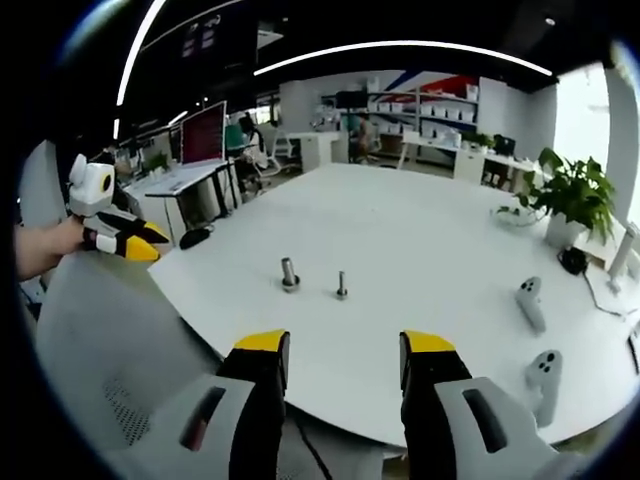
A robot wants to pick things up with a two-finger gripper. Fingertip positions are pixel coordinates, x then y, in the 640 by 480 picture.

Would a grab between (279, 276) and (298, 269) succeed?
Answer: Yes

